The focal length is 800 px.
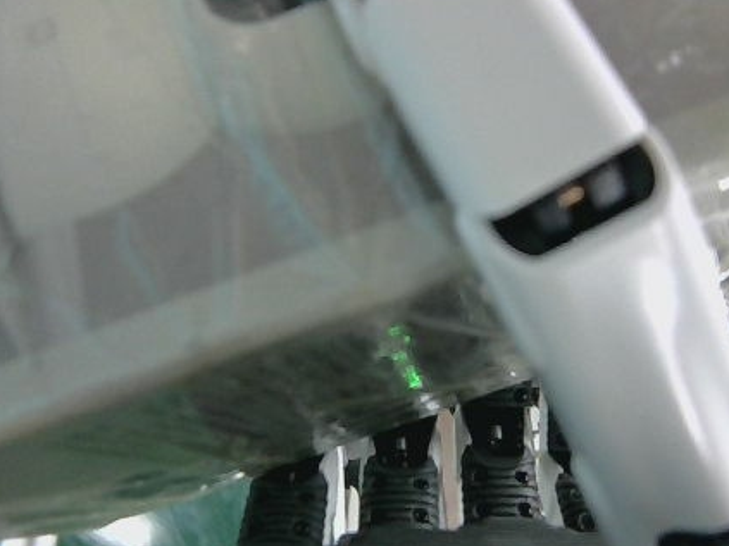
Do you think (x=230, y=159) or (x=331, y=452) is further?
(x=331, y=452)

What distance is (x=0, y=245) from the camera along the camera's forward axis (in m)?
0.111

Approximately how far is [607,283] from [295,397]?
0.060 m

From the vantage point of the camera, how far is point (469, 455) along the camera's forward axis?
17.7cm

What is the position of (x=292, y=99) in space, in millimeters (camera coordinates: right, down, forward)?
(-9, -21, 97)

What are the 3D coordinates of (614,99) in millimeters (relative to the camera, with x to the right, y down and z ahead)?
(23, -16, 72)

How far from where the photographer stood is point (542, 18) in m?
0.074

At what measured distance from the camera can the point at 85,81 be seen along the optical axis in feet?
0.379

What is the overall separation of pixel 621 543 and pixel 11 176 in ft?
0.301

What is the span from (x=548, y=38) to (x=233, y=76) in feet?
0.147

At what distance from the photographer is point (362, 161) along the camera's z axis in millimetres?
93

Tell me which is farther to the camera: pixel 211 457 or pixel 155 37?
pixel 211 457

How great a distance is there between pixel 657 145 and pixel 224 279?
50 mm

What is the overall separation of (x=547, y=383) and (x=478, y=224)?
0.017m

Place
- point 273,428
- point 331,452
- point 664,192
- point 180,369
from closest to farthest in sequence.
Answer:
1. point 664,192
2. point 180,369
3. point 273,428
4. point 331,452

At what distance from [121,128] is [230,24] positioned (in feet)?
0.066

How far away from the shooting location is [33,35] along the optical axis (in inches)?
4.90

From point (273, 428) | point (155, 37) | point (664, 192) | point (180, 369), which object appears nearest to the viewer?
point (664, 192)

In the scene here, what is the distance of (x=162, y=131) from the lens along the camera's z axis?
106 mm

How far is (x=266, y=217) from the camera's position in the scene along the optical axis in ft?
0.314

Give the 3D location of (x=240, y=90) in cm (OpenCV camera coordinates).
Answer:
(-1.5, -2.3, 10.1)

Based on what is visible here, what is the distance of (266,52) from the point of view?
10.4 centimetres

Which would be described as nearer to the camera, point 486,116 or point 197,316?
point 486,116
